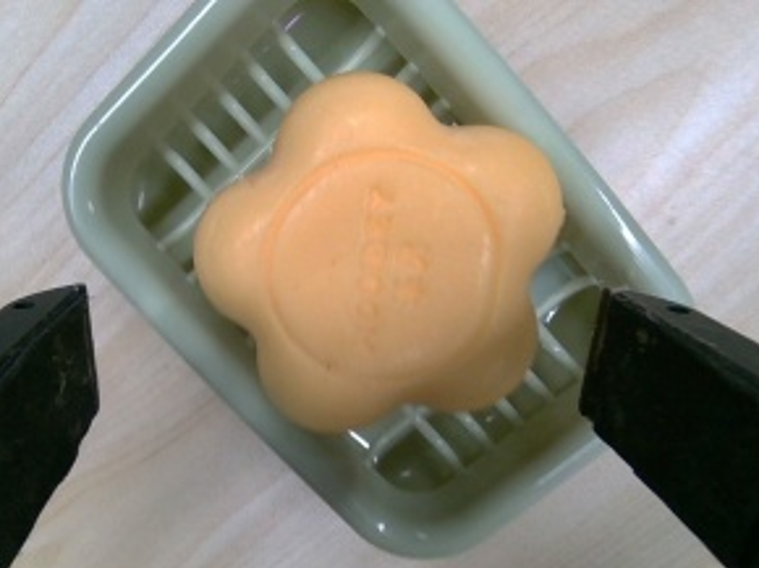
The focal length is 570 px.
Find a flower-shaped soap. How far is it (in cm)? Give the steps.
Location: (372, 247)
Endpoints: (221, 196), (536, 337)
Apparent span = √((536 − 221)² + (337 − 196)²) = 345 px
True span ≈ 6.0 cm
Depth = focal length × true span / apparent span = 570 × 6.0 / 345 = 9.9 cm
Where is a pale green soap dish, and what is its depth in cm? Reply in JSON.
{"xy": [430, 477], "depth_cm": 14.1}
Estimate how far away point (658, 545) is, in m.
0.156
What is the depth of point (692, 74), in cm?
13.2
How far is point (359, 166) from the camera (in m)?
0.091
